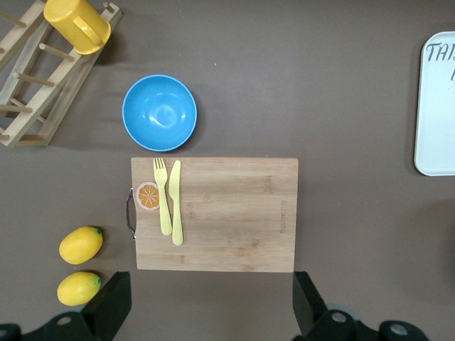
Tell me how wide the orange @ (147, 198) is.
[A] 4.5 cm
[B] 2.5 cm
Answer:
[A]
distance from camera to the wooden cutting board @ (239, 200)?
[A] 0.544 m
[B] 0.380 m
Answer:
[A]
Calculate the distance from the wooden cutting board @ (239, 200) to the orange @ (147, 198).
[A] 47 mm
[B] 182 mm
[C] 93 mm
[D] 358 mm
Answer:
[B]
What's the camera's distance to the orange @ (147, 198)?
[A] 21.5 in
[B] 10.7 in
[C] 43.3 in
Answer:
[A]
